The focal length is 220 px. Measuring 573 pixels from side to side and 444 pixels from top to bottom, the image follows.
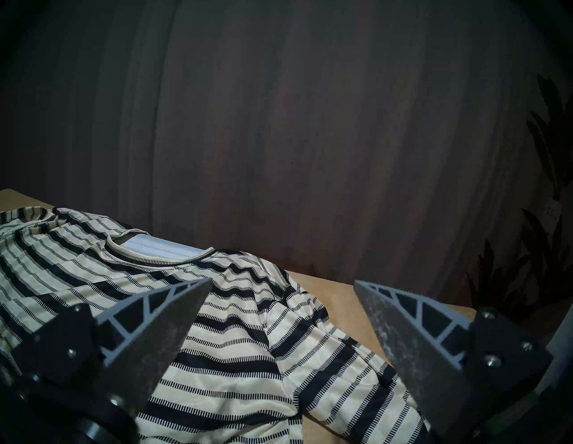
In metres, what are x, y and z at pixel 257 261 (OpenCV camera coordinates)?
(-0.044, 0.070, 0.378)

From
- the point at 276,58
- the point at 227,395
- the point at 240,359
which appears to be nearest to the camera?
the point at 227,395

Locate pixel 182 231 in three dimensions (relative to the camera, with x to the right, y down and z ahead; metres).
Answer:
(-0.491, 0.055, 1.040)

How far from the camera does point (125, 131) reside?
87.9 centimetres

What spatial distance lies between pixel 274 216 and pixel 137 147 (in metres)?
0.695

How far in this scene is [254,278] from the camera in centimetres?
33.7

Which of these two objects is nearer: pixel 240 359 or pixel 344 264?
pixel 240 359

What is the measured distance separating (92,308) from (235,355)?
0.175 meters

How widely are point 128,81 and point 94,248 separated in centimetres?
90.5

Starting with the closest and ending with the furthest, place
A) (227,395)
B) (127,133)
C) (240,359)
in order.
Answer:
(227,395), (240,359), (127,133)

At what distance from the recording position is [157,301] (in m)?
0.079

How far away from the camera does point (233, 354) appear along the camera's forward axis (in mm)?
203

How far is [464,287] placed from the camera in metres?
0.983

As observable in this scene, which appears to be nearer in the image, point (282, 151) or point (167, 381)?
point (167, 381)

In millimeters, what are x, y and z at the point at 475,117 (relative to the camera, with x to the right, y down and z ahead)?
(797, -428, 746)

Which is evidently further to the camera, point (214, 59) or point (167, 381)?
point (214, 59)

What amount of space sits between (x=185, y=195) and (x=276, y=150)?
46.2 centimetres

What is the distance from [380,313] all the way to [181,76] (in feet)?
3.476

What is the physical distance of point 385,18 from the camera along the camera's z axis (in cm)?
67.2

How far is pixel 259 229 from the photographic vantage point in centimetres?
101.8

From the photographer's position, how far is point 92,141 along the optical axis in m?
0.896

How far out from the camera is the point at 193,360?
19.6 centimetres

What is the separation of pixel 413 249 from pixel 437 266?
0.535 feet
